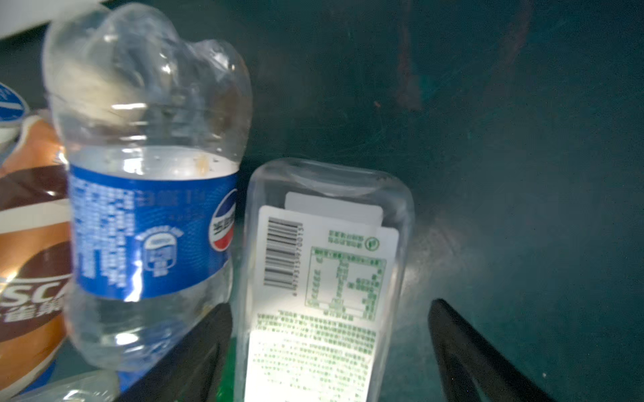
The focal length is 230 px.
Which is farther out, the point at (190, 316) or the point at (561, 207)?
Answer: The point at (561, 207) is farther.
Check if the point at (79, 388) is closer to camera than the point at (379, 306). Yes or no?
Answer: no
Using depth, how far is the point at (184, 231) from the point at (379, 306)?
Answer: That's roughly 7.5 cm.
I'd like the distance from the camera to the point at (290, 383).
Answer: Looks like 9.6 cm.
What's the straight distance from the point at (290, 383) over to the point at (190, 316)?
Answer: 5.0 cm
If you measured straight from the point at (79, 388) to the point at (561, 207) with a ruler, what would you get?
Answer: About 26.5 cm, straight-line.
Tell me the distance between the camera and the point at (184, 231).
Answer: The depth is 7.9 cm.
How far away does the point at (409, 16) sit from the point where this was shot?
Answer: The depth is 10.5 cm.
